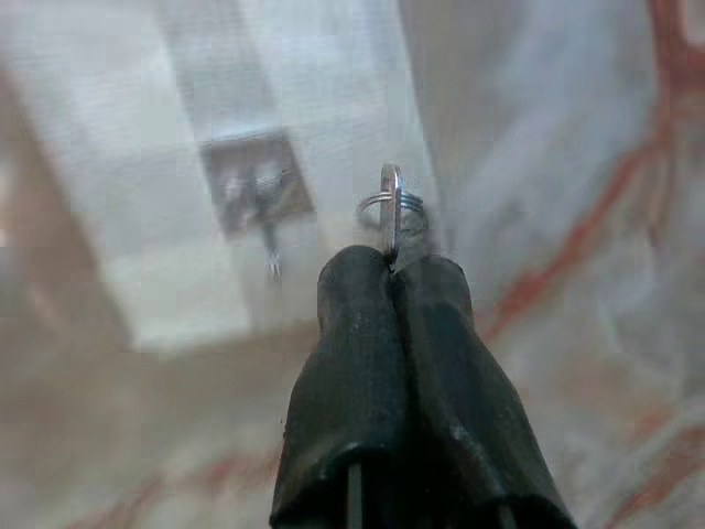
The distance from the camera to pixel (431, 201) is 0.17 metres.
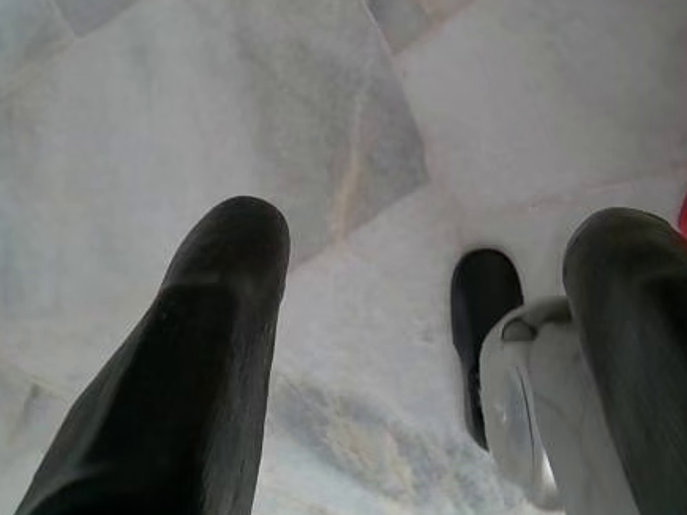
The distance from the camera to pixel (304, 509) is 0.67 metres.
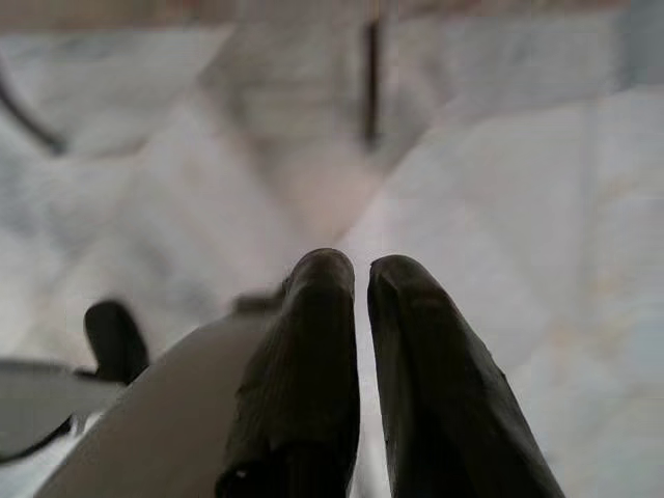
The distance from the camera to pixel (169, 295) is 0.64 metres.
